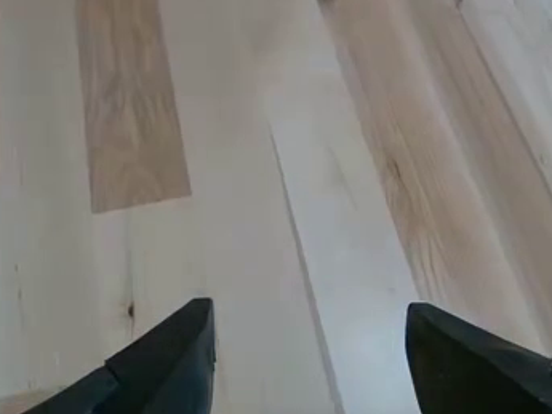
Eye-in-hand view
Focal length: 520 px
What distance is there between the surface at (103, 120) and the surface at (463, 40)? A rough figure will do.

19 centimetres

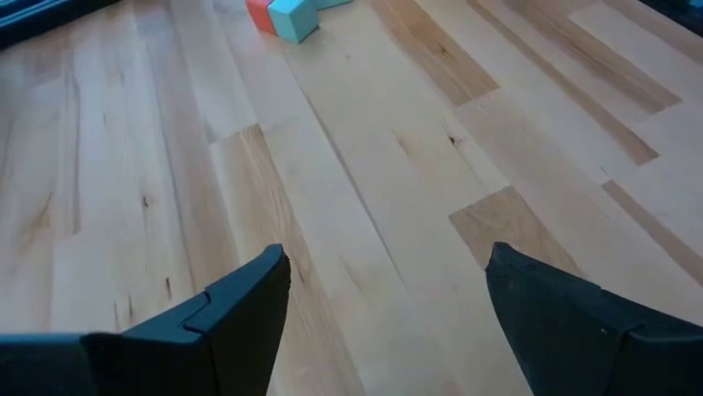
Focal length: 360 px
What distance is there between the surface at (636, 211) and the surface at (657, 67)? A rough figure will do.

12 centimetres

